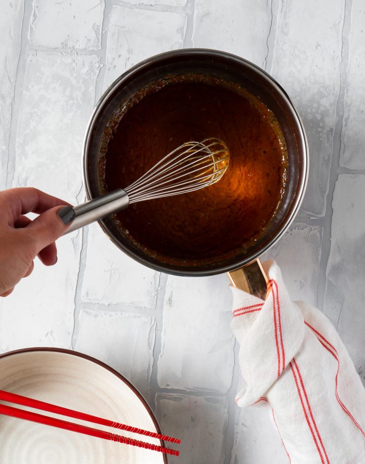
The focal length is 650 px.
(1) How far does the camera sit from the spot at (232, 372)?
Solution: 598 millimeters.
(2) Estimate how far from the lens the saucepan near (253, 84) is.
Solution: 524 millimeters.
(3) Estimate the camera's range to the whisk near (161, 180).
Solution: 538 millimeters.
